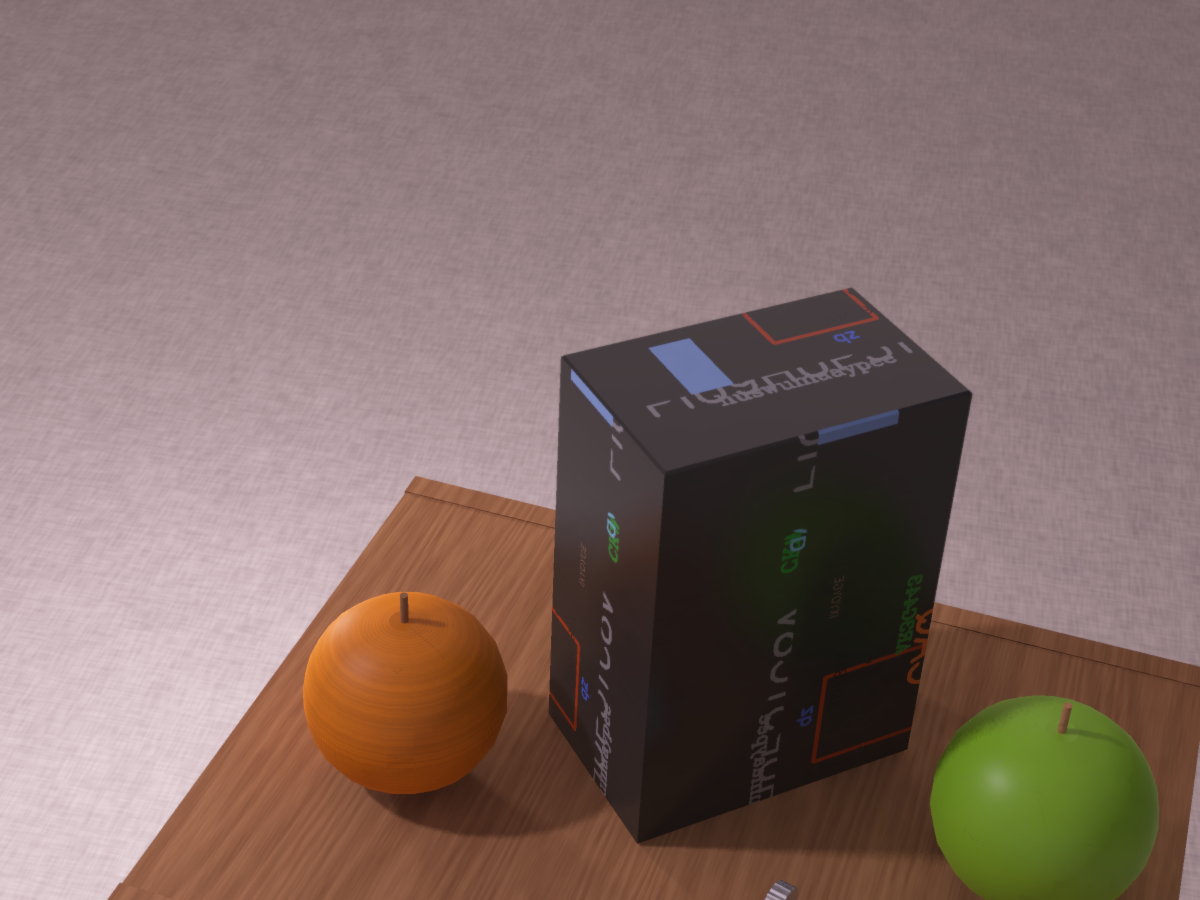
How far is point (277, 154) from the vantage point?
2065 millimetres

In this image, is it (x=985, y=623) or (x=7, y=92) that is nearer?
(x=985, y=623)

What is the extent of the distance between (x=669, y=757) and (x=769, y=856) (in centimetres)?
4.8

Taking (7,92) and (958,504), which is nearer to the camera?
(958,504)

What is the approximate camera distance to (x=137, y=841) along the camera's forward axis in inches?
50.00

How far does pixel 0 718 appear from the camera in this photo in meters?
1.357

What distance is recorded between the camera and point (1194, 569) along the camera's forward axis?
154.9 centimetres

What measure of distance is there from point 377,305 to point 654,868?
127.8 centimetres

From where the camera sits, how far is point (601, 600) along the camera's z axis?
58.1cm

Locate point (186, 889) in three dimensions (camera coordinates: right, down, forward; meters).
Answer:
(-0.124, 0.131, 0.581)

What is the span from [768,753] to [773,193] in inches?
58.37

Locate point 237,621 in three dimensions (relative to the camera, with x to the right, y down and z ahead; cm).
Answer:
(-27.1, 12.8, 145.1)

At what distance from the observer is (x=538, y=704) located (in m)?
0.652

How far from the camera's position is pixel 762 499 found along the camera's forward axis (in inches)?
21.35

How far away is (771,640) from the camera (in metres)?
0.578

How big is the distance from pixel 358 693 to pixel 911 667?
175 mm

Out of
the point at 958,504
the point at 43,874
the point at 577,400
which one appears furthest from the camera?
the point at 958,504

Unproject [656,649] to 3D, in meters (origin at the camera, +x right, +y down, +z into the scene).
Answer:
(0.016, 0.057, 0.556)

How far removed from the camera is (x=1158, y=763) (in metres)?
0.641

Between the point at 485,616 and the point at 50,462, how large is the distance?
3.298 ft

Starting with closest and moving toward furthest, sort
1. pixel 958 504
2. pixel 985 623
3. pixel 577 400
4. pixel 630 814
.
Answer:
pixel 577 400 < pixel 630 814 < pixel 985 623 < pixel 958 504

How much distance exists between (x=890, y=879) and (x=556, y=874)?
102mm

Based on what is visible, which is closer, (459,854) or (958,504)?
(459,854)
